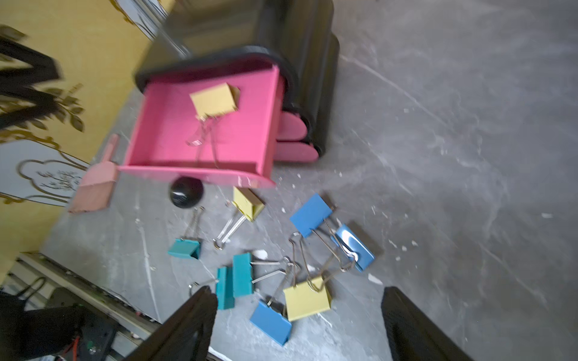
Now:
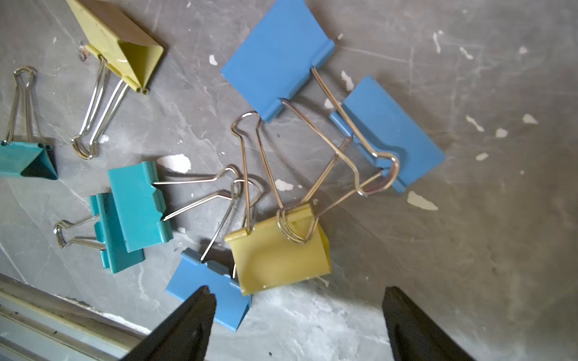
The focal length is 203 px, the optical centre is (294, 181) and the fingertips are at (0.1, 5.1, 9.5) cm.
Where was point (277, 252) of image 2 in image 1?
[306, 297]
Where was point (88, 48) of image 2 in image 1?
[232, 202]
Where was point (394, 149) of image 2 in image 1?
[355, 252]
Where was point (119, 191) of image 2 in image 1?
[235, 265]
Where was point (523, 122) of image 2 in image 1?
[412, 244]
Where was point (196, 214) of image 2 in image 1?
[266, 281]
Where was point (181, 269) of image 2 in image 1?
[257, 309]
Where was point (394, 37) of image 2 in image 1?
[356, 207]
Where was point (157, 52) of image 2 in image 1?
[261, 206]
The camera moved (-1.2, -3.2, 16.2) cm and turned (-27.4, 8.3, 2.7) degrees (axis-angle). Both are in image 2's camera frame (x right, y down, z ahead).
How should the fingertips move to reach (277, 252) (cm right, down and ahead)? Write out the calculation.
Same point in image 1: (306, 297)
Lens distortion: small, but non-square pixels can throw off triangulation
Depth by eye: about 10.8 cm
Right of the camera: about -0.9 cm
Down from the camera: about 3.5 cm
From the fingertips = (right, down, depth) - fingertips = (-0.9, 3.5, 10.8) - (0.1, 5.1, 9.5) = (-1.0, -1.6, 1.3) cm
Would the fingertips close on that exact spot? no
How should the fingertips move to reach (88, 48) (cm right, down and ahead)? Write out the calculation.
Same point in image 1: (232, 202)
Lens distortion: small
Without the rotation = (232, 202) rotated by (27.4, -8.3, -2.7) degrees = (191, 103)
Parallax in x = 191 - 88 = 103 px
Pixels from centre = 191 - 294 = -103 px
Depth = (focal length * move right - pixels from centre * move ahead) / parallax = (203 * (-1.2) - (-103) * 16.2) / 103 = (-243.6 - (-1668.6)) / 103 = 1425 / 103 = 13.8 cm
Right of the camera: about -14.1 cm
Down from the camera: about -8.4 cm
From the fingertips = (right, down, depth) - fingertips = (-14.1, -8.4, 13.8) - (0.1, 5.1, 9.5) = (-14.2, -13.5, 4.3) cm
Would the fingertips close on that exact spot? no
